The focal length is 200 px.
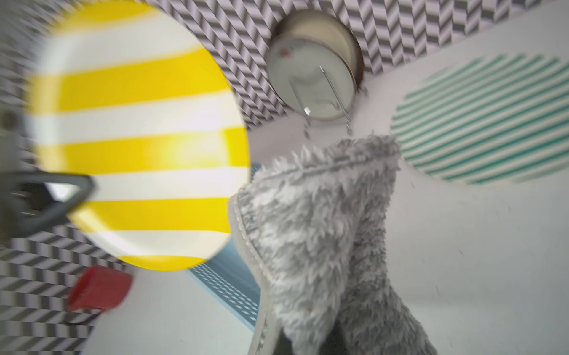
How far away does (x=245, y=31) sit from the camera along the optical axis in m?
0.457

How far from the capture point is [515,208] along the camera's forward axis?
0.757ft

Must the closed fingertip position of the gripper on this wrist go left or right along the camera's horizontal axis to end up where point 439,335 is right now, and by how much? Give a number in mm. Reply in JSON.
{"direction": "right", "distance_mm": 150}

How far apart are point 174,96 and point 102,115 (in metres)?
0.082

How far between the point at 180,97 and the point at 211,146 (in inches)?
2.02

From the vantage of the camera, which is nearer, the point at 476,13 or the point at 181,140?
the point at 181,140

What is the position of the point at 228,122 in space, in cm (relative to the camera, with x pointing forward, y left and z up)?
(19.5, 6.4, 5.5)

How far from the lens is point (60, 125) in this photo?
205 mm

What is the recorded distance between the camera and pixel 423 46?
44.0cm

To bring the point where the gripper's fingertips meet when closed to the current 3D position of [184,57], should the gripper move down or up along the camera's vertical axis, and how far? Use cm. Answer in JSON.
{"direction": "up", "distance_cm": 15.9}

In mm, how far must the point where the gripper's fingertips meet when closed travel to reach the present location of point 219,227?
145

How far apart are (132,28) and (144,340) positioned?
0.492 metres

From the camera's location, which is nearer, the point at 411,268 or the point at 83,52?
the point at 83,52

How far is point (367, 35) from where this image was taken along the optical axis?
441 millimetres

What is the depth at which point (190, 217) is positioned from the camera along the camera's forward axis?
8.62 inches

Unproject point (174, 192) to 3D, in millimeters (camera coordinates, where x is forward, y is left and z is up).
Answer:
(216, 129, -10)

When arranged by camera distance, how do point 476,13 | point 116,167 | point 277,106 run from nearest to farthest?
point 116,167
point 476,13
point 277,106

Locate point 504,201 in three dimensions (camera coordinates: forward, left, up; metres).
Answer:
(0.238, -0.254, -0.021)

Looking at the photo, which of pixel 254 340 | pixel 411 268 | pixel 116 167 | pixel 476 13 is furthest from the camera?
pixel 476 13

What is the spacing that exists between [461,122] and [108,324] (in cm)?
82.0

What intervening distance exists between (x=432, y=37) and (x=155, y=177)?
1.869 feet

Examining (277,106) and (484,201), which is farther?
(277,106)

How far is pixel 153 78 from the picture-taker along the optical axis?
19.0 centimetres

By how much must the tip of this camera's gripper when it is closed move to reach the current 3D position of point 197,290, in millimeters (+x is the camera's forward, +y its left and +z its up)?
(297, 190, -148)

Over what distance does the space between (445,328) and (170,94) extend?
355 millimetres

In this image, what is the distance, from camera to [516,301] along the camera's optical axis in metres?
0.193

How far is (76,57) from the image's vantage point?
0.188 metres
